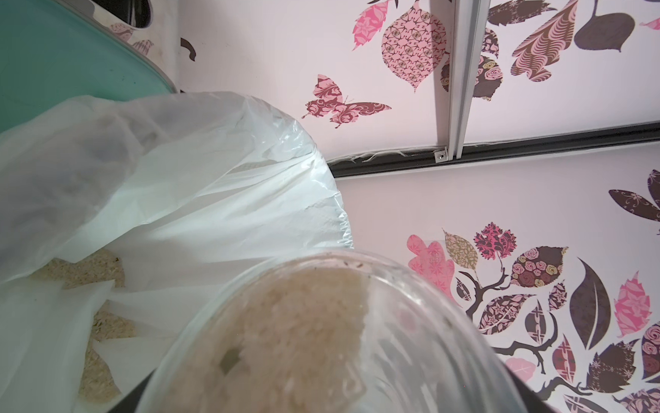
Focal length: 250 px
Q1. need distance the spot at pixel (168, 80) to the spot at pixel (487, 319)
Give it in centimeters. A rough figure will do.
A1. 74 centimeters

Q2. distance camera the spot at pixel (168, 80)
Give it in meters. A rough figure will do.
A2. 0.18 meters

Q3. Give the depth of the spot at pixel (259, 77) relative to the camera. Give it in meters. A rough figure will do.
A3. 0.43 meters

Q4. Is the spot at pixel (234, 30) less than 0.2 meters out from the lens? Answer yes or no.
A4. no

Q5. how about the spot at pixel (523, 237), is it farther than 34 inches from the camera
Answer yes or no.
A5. no

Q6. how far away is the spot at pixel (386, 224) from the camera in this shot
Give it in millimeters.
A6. 746 millimeters

